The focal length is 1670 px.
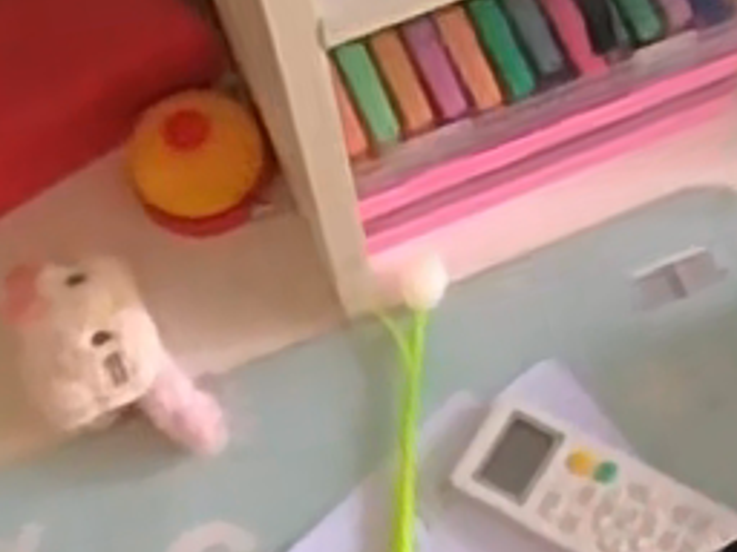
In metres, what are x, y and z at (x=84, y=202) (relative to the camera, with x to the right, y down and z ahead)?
(-0.124, -0.033, 0.752)

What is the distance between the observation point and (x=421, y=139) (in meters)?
0.707

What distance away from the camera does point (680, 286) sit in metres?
0.738

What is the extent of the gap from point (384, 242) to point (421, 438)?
0.086 meters

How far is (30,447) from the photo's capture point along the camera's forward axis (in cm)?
72.7

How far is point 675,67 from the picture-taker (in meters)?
0.710

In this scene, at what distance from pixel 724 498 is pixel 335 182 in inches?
8.78

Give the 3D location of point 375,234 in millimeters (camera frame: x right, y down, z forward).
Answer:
(3, -18, 726)

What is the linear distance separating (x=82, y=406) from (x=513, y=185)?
0.202 meters

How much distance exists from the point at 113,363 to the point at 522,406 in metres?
0.171

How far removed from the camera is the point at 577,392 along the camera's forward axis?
2.341 feet

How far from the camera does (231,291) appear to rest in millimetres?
758

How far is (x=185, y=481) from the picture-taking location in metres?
0.704

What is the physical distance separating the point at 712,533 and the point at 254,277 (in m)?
0.234

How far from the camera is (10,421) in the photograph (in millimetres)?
726

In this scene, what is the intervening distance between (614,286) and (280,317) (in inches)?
5.82

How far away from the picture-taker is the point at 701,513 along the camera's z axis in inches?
26.60

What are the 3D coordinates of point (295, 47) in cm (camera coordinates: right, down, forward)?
(-2.3, -7.1, 52.1)
